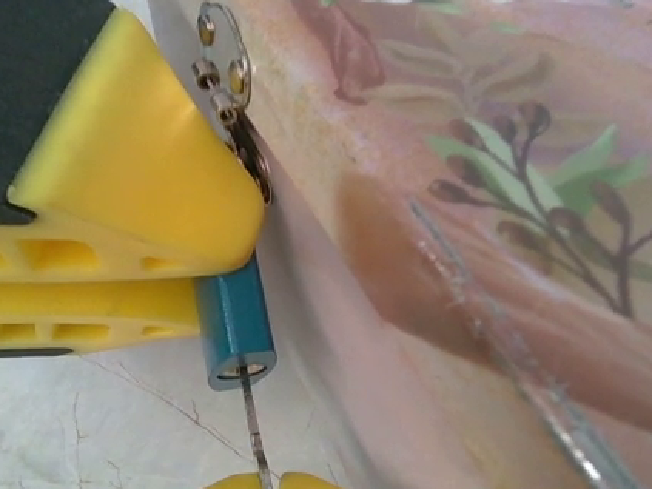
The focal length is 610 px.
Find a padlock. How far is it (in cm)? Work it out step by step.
Position in the image: (233, 321)
Endpoints: (202, 329), (267, 316)
Apparent size = √((267 − 202)² + (329 − 316)²) = 66 px
Actual size ≈ 1.1 cm
Depth = focal length × actual size / apparent size = 610 × 1.1 / 66 = 10.2 cm
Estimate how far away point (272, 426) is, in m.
0.18
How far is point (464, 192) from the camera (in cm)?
6.8
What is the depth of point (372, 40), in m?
0.08
